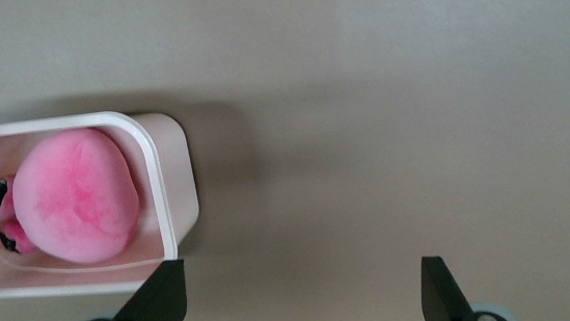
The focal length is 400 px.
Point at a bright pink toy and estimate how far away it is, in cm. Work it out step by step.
Pixel: (75, 192)
Edges: (52, 135), (96, 261)
Span in pixels = √((96 - 52)² + (261 - 135)²) = 133 px
Actual span ≈ 17.2 cm
Distance from the camera = focal length × actual span / span in pixels = 400 × 17.2 / 133 = 51.7 cm
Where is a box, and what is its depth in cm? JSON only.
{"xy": [152, 142], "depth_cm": 47.8}
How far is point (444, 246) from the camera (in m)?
0.62
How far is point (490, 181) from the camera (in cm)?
58.9
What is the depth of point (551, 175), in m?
0.58
